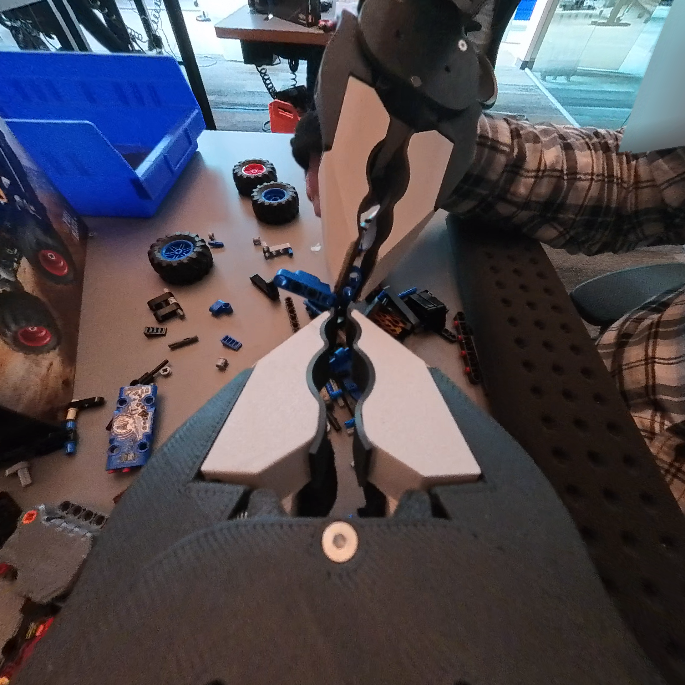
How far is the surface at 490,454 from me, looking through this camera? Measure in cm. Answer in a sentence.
The camera is separated from the surface at 490,454 by 7 centimeters.

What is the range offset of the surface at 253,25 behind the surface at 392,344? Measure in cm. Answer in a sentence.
Relative to the camera, the surface at 253,25 is deeper than the surface at 392,344 by 104 centimeters.

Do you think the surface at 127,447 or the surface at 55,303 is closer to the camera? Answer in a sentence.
Of the surface at 127,447 and the surface at 55,303, the lower depth value goes to the surface at 127,447.

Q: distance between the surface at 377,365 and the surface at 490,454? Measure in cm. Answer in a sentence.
Between the surface at 377,365 and the surface at 490,454, the distance is 4 centimeters.

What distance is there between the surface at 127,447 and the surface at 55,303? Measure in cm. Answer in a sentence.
The straight-line distance between the surface at 127,447 and the surface at 55,303 is 15 centimeters.

